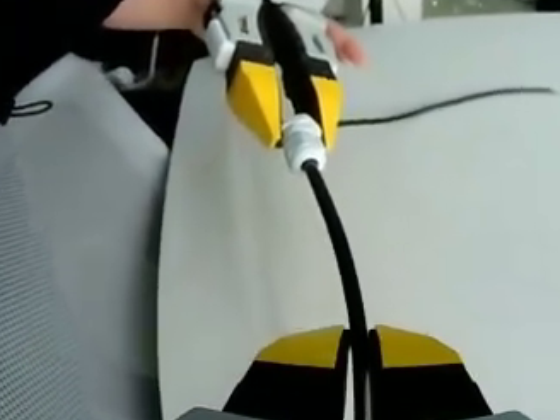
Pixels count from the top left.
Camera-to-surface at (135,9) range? approx. 30.4 centimetres
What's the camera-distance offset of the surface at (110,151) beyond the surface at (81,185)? approx. 4.9 centimetres
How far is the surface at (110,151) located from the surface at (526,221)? approx. 40.4 centimetres
